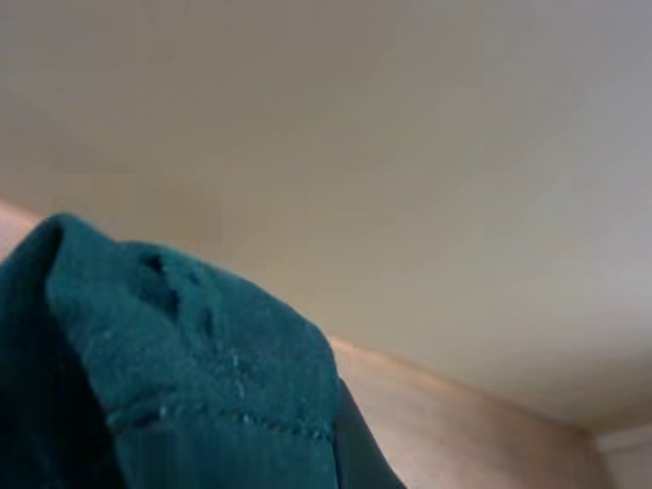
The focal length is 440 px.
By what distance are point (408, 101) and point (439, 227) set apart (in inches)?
6.31

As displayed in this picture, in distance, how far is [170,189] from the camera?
1.496 ft

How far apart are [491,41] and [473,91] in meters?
0.042

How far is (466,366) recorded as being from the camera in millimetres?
703

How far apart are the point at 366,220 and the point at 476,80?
0.590ft

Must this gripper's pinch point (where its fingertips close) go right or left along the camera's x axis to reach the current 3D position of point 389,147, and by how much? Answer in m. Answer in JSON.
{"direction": "right", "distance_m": 0.064}

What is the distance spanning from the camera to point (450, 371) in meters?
0.717

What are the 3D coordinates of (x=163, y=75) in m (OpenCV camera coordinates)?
(-0.139, -0.144, 0.370)

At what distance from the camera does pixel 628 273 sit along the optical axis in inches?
21.59

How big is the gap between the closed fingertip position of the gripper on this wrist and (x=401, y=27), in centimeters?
32.5

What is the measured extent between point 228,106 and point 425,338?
0.436 meters

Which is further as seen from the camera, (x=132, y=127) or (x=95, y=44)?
(x=132, y=127)

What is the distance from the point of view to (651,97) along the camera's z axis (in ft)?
1.244

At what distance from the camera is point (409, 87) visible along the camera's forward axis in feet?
1.238

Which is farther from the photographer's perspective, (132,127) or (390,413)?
(390,413)

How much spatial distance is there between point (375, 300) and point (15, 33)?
46.8 cm

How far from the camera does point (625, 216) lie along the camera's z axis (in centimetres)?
47.9

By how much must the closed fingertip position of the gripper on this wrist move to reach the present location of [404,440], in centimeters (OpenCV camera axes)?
(11.1, 23.4, 50.8)

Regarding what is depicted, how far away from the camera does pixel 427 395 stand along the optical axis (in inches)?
27.16

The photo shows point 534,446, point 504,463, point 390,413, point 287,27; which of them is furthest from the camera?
point 534,446

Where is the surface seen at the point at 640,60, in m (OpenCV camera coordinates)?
(0.251, -0.147, 0.358)

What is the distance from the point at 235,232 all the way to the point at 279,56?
0.210m

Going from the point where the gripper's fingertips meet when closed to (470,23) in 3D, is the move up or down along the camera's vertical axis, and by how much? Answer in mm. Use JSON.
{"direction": "up", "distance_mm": 203}

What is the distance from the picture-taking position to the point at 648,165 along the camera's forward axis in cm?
43.0

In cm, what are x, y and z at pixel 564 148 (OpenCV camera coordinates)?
(22.4, -9.0, 41.9)

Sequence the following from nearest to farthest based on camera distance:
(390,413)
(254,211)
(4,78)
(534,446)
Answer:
(4,78) → (254,211) → (390,413) → (534,446)

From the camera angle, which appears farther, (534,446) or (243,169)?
(534,446)
